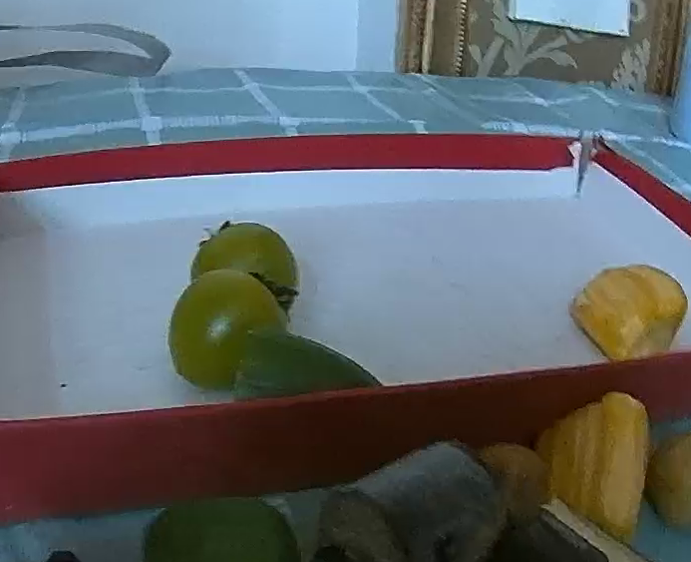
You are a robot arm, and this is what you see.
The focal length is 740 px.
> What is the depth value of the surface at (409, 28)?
75.3 cm
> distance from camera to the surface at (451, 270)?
32.0 cm
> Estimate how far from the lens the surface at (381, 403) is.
18.3 cm
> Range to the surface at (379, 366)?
24.9 cm
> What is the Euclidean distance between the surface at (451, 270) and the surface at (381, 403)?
14.6 cm
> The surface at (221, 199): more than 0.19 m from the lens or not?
yes
